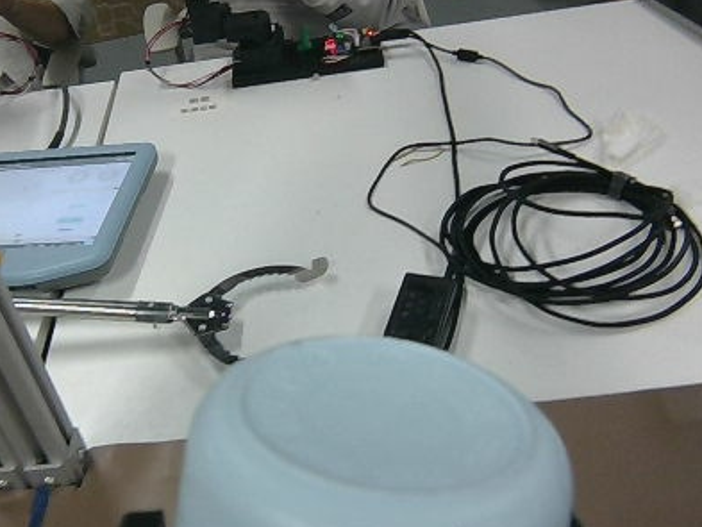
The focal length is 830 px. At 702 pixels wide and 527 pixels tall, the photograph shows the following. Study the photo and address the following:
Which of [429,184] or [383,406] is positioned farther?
[429,184]

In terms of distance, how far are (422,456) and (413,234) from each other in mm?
703

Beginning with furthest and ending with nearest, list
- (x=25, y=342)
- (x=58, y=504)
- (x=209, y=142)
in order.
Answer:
(x=209, y=142) → (x=58, y=504) → (x=25, y=342)

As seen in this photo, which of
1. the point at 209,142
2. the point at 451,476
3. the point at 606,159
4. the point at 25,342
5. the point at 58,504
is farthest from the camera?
the point at 209,142

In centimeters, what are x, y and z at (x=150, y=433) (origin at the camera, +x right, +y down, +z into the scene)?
(-16.1, 13.7, 66.2)

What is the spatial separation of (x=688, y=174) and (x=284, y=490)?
32.20 inches

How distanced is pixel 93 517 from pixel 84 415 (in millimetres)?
174

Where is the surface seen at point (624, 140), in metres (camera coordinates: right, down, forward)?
(0.284, -0.129, 0.890)

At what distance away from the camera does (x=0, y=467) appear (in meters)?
0.522

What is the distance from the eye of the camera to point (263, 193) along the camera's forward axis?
89.0 centimetres

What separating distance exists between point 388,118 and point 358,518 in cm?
89.2

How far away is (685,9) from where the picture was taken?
3.507ft

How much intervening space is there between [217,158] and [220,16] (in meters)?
0.201

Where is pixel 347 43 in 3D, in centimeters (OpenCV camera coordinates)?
(-0.5, -28.6, 107.9)

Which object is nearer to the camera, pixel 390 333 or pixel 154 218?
pixel 390 333

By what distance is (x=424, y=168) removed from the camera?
896 mm

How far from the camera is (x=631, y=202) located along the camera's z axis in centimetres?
81.3

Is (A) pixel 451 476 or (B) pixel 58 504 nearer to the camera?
(A) pixel 451 476

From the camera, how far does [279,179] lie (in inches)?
35.68

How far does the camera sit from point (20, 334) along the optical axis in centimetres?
46.4

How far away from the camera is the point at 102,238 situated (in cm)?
79.8

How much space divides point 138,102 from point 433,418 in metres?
1.007

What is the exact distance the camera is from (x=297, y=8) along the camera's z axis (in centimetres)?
129.4
